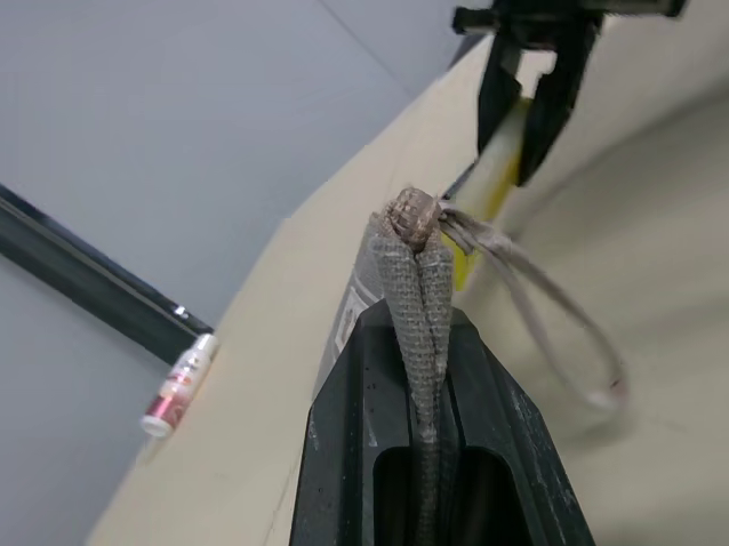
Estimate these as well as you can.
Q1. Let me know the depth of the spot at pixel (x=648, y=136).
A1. 18.3 cm.

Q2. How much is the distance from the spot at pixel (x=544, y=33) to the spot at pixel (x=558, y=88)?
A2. 3.1 cm.

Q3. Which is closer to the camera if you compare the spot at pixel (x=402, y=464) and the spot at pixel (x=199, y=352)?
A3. The spot at pixel (x=402, y=464).

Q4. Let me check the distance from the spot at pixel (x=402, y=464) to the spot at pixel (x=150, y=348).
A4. 84.3 cm.

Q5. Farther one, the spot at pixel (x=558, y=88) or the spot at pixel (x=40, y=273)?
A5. The spot at pixel (x=40, y=273).

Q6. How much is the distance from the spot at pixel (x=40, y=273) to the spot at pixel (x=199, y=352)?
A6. 41.0 cm.

